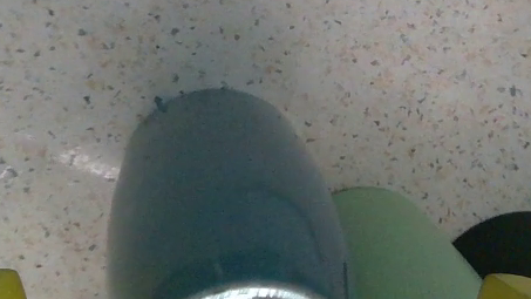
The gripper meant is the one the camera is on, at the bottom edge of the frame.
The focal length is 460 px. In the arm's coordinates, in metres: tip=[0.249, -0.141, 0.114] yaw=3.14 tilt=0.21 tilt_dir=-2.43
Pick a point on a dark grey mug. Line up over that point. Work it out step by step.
Dark grey mug: pixel (220, 202)
Spot straight below the gripper: (246, 287)
Offset right in the picture ≈ -0.003 m
Offset up in the picture ≈ 0.008 m
Picture right, in the arm's axes = (cos(yaw), sin(yaw)) = (cos(3.14), sin(3.14)) = (-1.000, 0.002)
Picture up, in the arm's axes = (-sin(yaw), cos(yaw)) = (-0.002, -1.000)
Move = offset right × picture right + offset up × picture up = -0.003 × (-1.000, 0.002) + 0.008 × (-0.002, -1.000) = (0.003, -0.008) m
Goal = tip + move = (0.249, -0.141) + (0.003, -0.008) = (0.252, -0.149) m
Distance to move = √(0.003² + (-0.008)²) = 0.009 m
Lined up to begin with (within 0.02 m)? 0.009 < 0.02, so yes
